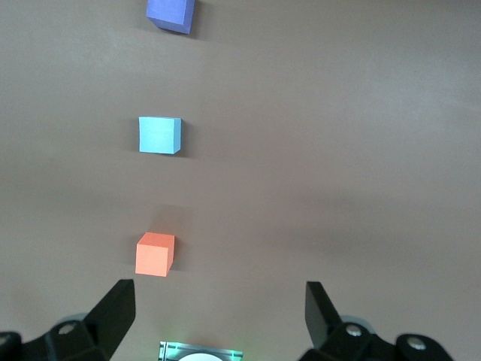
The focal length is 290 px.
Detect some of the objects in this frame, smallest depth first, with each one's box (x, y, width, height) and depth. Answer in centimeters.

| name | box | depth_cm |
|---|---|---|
| light blue cube | [146, 0, 49, 34] | 45.7 |
| light blue cube | [139, 117, 43, 37] | 50.0 |
| orange cube | [135, 232, 40, 45] | 55.3 |

